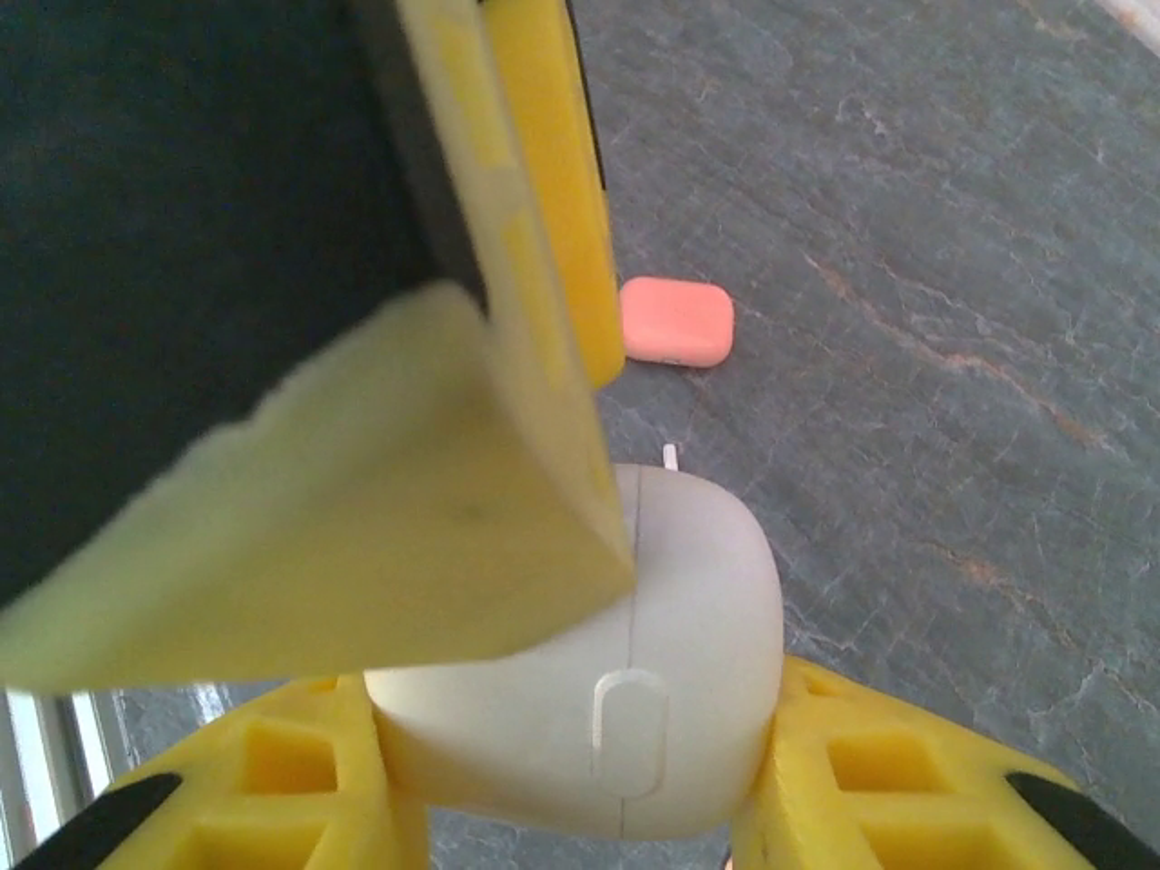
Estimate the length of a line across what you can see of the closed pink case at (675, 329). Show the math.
Physical size: about 4.2 cm
Edges: (673, 363), (679, 282)
Apparent size = sqrt((679 - 673)^2 + (363 - 282)^2) = 81 px
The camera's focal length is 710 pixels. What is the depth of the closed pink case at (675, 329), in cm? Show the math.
Depth = focal length * physical size / apparent size = 710 * 4.2 / 81 = 36.8 cm
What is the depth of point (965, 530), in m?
0.333
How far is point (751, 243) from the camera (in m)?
0.395
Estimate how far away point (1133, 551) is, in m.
0.333
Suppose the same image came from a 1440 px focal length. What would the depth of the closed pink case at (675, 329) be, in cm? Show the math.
Depth = focal length * physical size / apparent size = 1440 * 4.2 / 81 = 74.7 cm
